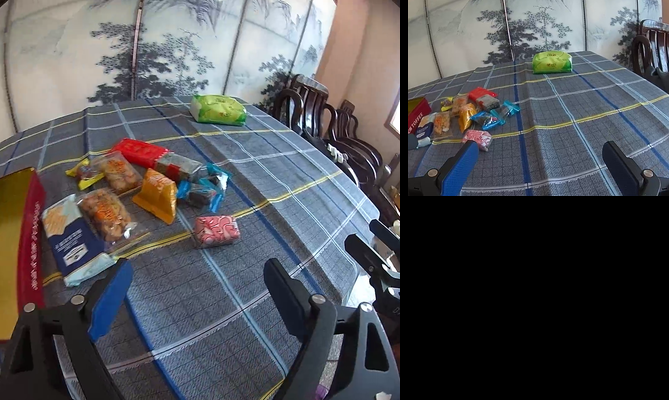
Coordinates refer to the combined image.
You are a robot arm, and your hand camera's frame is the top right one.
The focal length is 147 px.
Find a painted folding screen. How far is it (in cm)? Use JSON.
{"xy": [515, 8], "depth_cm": 69.5}
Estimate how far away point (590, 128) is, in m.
0.253
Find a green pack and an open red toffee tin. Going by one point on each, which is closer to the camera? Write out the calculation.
Green pack: at (552, 62), depth: about 48.2 cm
Open red toffee tin: at (417, 114), depth: about 30.0 cm
Comparison: 30.0 < 48.2
Answer: open red toffee tin
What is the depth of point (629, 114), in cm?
26.6
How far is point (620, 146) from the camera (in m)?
0.203
